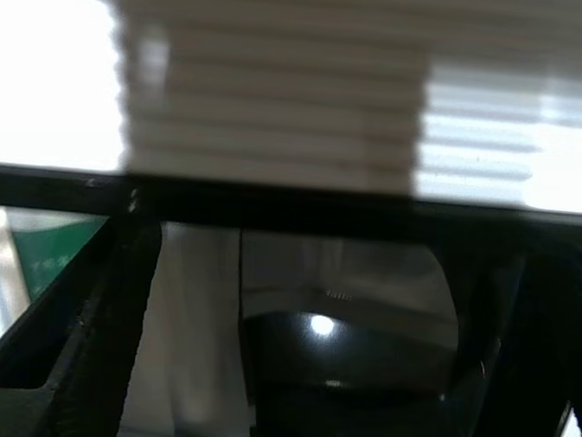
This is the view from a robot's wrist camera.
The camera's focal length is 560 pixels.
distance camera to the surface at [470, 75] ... 95 millimetres
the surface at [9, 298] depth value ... 160 millimetres
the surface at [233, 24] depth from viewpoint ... 92 millimetres
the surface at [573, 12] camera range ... 92 millimetres
